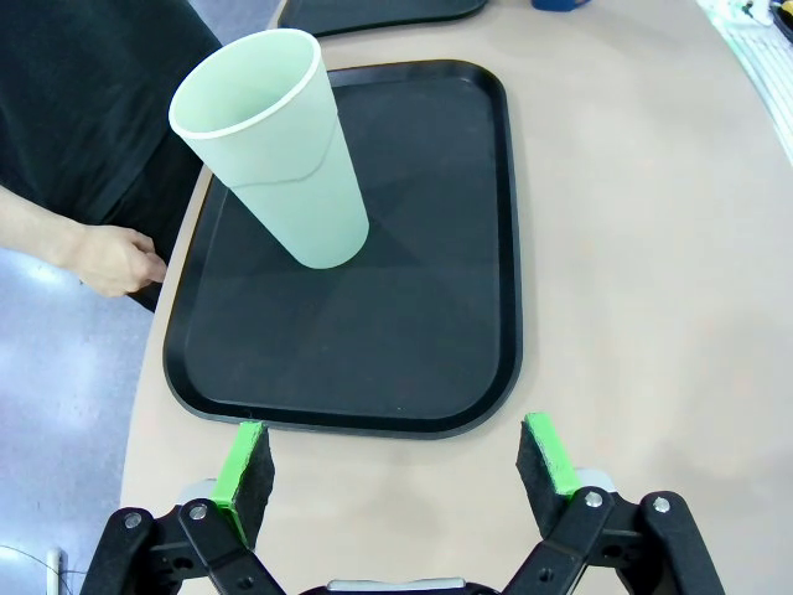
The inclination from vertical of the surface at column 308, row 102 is 3°.
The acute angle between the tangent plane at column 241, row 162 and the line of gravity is 7°.
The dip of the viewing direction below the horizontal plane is 65°.
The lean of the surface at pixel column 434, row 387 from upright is 89°.
